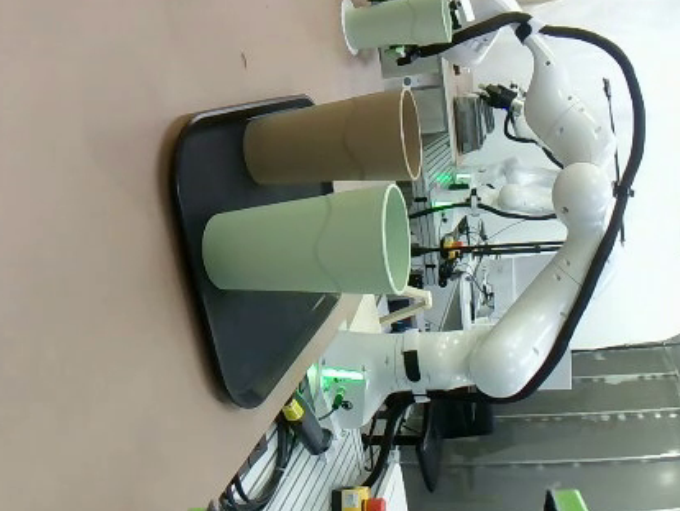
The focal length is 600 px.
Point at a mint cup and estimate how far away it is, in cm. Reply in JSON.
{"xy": [344, 240], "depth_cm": 41.6}
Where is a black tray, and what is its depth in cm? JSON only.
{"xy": [257, 331], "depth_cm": 59.8}
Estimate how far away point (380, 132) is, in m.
0.471
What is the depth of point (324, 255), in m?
0.424
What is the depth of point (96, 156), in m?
0.348
